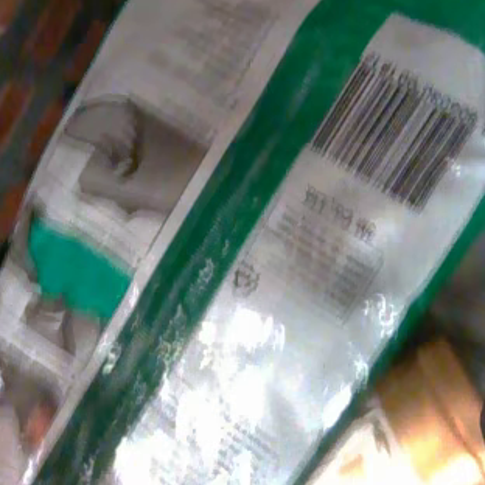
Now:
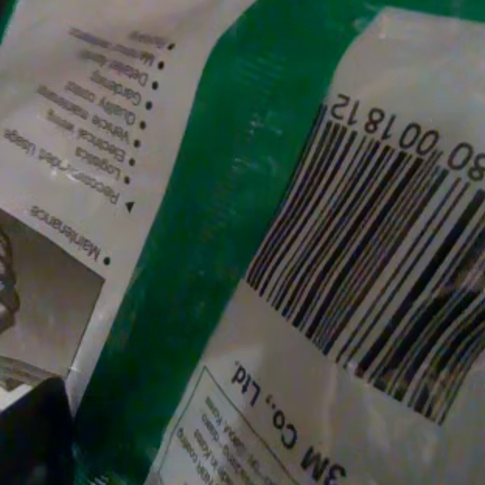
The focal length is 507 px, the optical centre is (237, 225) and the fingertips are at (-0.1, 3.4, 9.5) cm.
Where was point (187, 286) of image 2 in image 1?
[268, 151]
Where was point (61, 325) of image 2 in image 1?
[173, 174]
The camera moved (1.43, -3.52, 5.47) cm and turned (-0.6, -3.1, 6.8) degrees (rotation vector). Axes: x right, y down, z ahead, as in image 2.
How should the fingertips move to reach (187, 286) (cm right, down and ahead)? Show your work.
Same point in image 1: (268, 151)
Lens distortion: small
Without the rotation = (268, 151) rotated by (0.6, 3.1, -6.8) degrees = (286, 140)
Parallax in y = 140 - 286 = -146 px
Pixels from centre = 140 - 225 = -85 px
Depth = (focal length × move down - pixels from centre × move ahead) / parallax = (507 × (-3.52) - (-85) × 5.47) / (-146) = (-1784.64 - (-464.95)) / (-146) = -1319.69 / (-146) = 9.0 cm
Right of the camera = (x - centre x) × depth / focal length = (187 - 237) × 9.0 / 507 = -0.9 cm
Down from the camera = (y - centre y) × depth / focal length = (286 - 225) × 9.0 / 507 = 1.1 cm
From the fingertips = (right, down, depth) - fingertips = (-0.9, 1.1, 9.0) - (-0.1, 3.4, 9.5) = (-0.8, -2.3, -0.5) cm
Would closing now pinch that exact spot? no
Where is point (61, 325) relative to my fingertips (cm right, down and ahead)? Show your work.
Same point in image 1: (173, 174)
Lens distortion: small
Without the rotation = (173, 174) rotated by (0.6, 3.1, -6.8) degrees = (195, 175)
Parallax in y = 175 - 325 = -150 px
Pixels from centre = 175 - 225 = -50 px
Depth = (focal length × move down - pixels from centre × move ahead) / parallax = (507 × (-3.52) - (-50) × 5.47) / (-150) = (-1784.64 - (-273.5)) / (-150) = -1511.14 / (-150) = 10.1 cm
Right of the camera = (x - centre x) × depth / focal length = (61 - 237) × 10.1 / 507 = -3.5 cm
Down from the camera = (y - centre y) × depth / focal length = (325 - 225) × 10.1 / 507 = 2.0 cm
From the fingertips = (right, down, depth) - fingertips = (-3.5, 2.0, 10.1) - (-0.1, 3.4, 9.5) = (-3.4, -1.4, 0.6) cm
Would closing now pinch that exact spot? maybe
